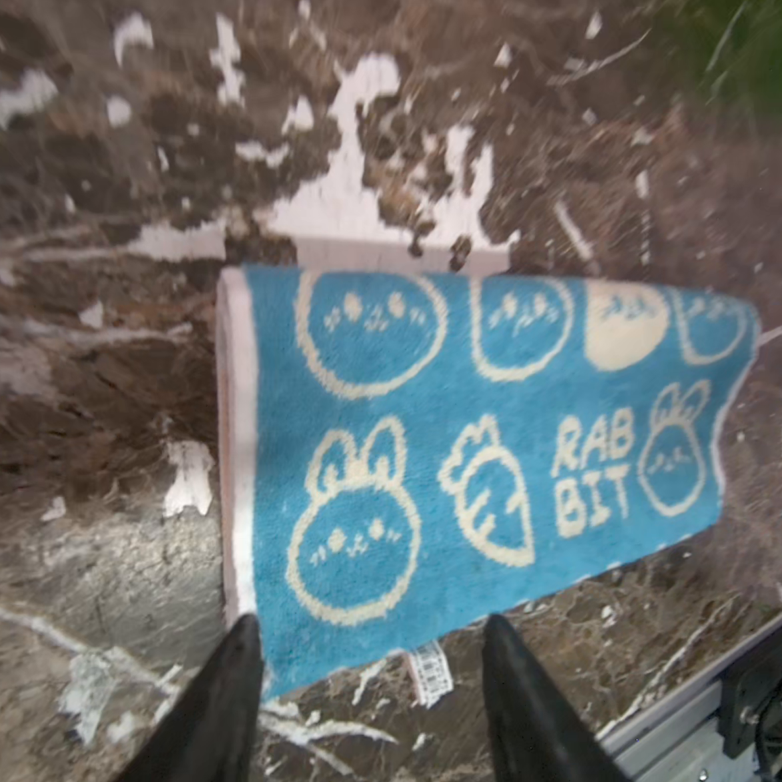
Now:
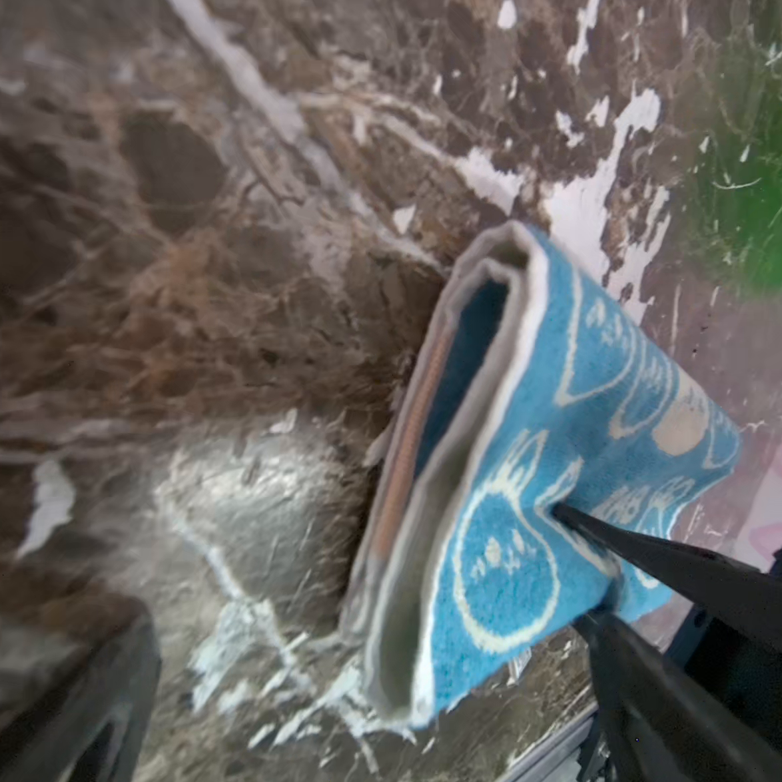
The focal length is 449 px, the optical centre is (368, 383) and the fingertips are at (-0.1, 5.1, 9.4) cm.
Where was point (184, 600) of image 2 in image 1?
[28, 662]
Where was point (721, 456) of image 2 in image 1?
[716, 345]
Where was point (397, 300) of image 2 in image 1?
[124, 379]
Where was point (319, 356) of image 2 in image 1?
[61, 450]
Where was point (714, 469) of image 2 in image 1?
[719, 361]
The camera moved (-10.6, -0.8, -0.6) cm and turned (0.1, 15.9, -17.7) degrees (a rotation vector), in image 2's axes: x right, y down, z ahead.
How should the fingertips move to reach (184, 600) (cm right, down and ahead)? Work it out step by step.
Same point in image 1: (28, 662)
Lens distortion: small
Without the rotation = (28, 662) rotated by (-0.1, -15.9, 17.7) degrees = (-338, 582)
Disparity in x = -338 − 184 = -522 px
Pixels from centre = -338 − 368 = -706 px
Depth = (focal length × move right − pixels from centre × move ahead) ÷ disparity = (449 × (-10.6) − (-706) × (-0.6)) ÷ (-522) = (-4759.4 − 423.6) ÷ (-522) = -5183 ÷ (-522) = 9.9 cm
Right of the camera ≈ -4.0 cm
Down from the camera ≈ 4.5 cm
Offset = (right, down, depth) − fingertips = (-4.0, 4.5, 9.9) − (-0.1, 5.1, 9.4) = (-3.9, -0.6, 0.5) cm
Between the fingers? maybe
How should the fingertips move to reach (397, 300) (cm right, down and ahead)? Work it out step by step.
Same point in image 1: (124, 379)
Lens distortion: small
Without the rotation = (124, 379) rotated by (-0.1, -15.9, 17.7) degrees = (-53, 266)
Disparity in x = -53 − 397 = -450 px
Pixels from centre = -53 − 368 = -421 px
Depth = (focal length × move right − pixels from centre × move ahead) ÷ disparity = (449 × (-10.6) − (-421) × (-0.6)) ÷ (-450) = (-4759.4 − 252.6) ÷ (-450) = -5012 ÷ (-450) = 11.1 cm
Right of the camera ≈ 0.7 cm
Down from the camera ≈ -1.9 cm
Offset = (right, down, depth) − fingertips = (0.7, -1.9, 11.1) − (-0.1, 5.1, 9.4) = (0.8, -7.0, 1.7) cm
Between the fingers? no
